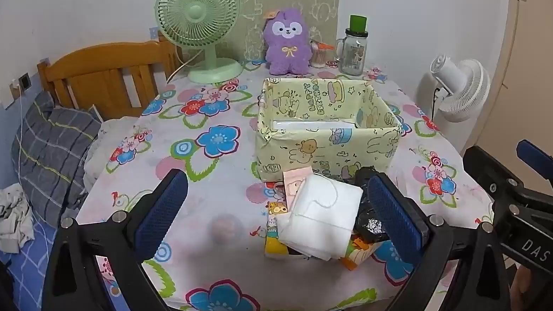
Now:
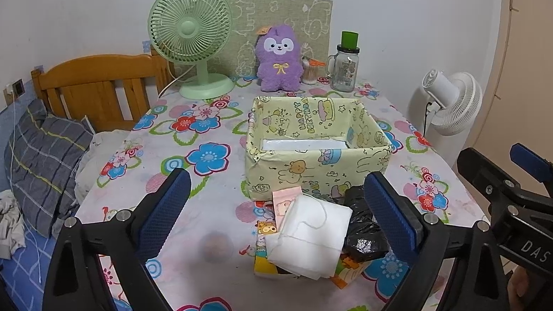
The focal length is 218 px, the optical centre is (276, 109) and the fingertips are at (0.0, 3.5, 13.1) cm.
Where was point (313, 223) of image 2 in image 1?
[324, 202]
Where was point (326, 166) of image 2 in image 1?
[337, 146]
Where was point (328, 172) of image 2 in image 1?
[339, 152]
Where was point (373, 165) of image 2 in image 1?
[383, 146]
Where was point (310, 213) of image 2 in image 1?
[321, 192]
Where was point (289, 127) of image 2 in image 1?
[299, 108]
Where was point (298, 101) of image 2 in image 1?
[308, 82]
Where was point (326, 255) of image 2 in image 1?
[337, 235]
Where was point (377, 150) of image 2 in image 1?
[387, 130]
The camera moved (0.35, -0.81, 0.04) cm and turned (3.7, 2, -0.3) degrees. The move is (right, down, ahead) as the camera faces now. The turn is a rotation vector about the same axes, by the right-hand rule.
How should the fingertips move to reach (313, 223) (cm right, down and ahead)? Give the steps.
In image 1: (324, 202)
Lens distortion: too large to triangulate
Estimated depth ≈ 20.2 cm
Right of the camera ≈ 3.9 cm
Down from the camera ≈ 11.9 cm
Offset = (right, down, depth) - fingertips = (3.9, 11.9, 20.2) - (0.0, 3.5, 13.1) = (3.9, 8.4, 7.1) cm
Between the fingers? no
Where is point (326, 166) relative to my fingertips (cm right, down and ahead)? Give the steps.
In image 1: (337, 146)
Lens distortion: small
Corrected for the turn = (337, 146) rotated by (-3.7, -2, 0.3) degrees = (329, 161)
Disparity in y = 161 - 166 = -5 px, too small to triangulate
Estimated depth ≈ 25.9 cm
Right of the camera ≈ 6.2 cm
Down from the camera ≈ 7.2 cm
Offset = (right, down, depth) - fingertips = (6.2, 7.2, 25.9) - (0.0, 3.5, 13.1) = (6.2, 3.7, 12.8) cm
Between the fingers? no
